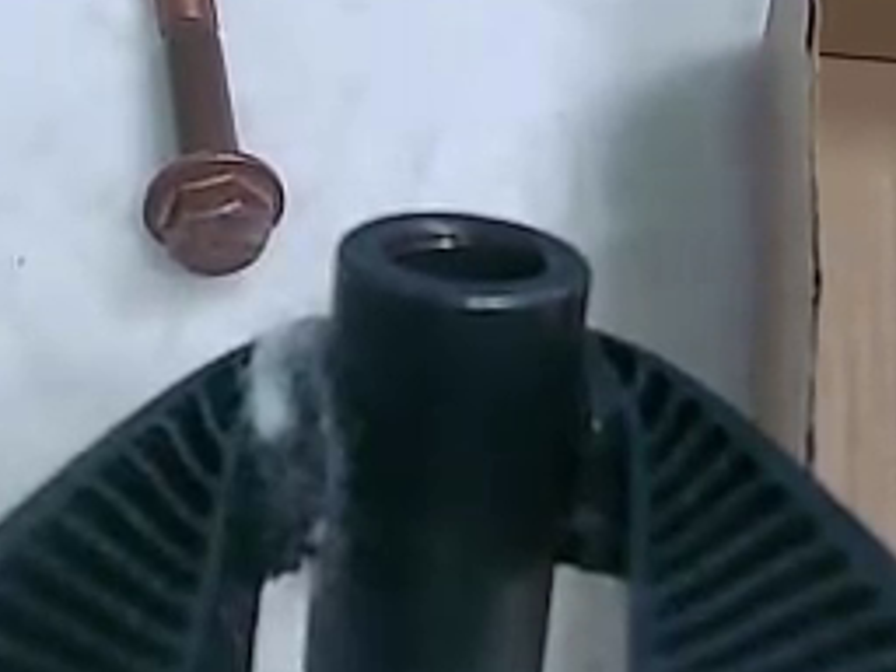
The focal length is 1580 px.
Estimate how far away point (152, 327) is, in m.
0.234
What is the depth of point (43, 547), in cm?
10.1
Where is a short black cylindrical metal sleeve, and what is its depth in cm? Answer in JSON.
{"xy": [456, 344], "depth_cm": 11.3}
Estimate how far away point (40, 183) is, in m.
0.253
